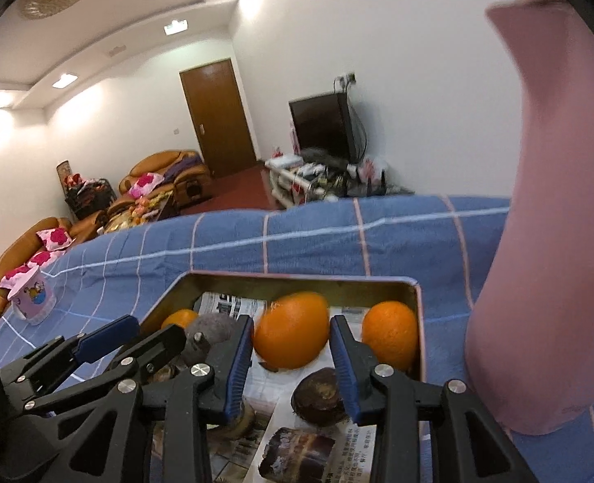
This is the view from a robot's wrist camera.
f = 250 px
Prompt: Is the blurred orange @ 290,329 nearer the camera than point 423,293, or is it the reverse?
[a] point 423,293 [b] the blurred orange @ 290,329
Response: [b]

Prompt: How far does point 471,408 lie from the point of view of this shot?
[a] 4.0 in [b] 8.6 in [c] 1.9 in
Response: [c]

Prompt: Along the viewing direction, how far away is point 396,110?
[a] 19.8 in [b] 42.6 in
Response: [b]

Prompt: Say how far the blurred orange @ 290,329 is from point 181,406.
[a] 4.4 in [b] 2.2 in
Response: [b]

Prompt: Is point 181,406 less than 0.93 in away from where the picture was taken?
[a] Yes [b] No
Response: [b]

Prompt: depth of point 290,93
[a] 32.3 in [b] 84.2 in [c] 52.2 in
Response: [b]

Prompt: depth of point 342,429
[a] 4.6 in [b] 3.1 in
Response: [a]

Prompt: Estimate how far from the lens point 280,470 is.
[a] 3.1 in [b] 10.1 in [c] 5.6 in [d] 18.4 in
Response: [a]

